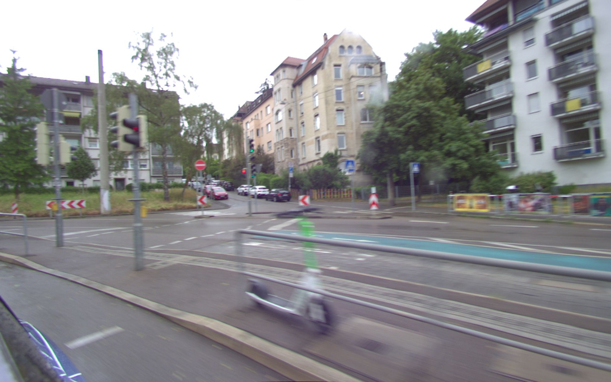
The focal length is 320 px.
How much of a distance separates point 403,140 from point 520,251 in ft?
51.7

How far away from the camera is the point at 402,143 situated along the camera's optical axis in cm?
2528

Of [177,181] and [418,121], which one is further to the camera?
[177,181]

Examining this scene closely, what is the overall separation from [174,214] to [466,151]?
20938 millimetres

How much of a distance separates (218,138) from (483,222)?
24.5m

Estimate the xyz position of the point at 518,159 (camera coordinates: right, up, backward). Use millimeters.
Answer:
(19213, 2643, -28057)

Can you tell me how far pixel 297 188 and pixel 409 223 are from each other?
27195mm

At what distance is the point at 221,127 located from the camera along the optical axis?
31.2 meters

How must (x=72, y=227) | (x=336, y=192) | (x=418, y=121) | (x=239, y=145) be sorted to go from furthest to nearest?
(x=336, y=192)
(x=239, y=145)
(x=418, y=121)
(x=72, y=227)

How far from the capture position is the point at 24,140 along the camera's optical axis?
1049 inches

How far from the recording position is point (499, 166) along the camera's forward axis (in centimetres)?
2179

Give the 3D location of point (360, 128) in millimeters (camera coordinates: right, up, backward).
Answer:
(8051, 8110, -42792)

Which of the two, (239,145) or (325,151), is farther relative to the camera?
(325,151)

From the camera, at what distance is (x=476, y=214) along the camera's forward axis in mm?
16360

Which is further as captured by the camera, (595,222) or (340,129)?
(340,129)

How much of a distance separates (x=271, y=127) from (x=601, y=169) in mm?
46893

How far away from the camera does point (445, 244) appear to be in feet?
28.3

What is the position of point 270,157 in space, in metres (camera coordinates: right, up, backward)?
(-5.80, 6.01, -60.67)

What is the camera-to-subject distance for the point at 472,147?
21618 mm

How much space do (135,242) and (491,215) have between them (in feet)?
51.9

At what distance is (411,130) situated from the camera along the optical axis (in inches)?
860

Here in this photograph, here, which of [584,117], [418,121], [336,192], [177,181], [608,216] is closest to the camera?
[608,216]

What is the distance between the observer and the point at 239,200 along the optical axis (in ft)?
133
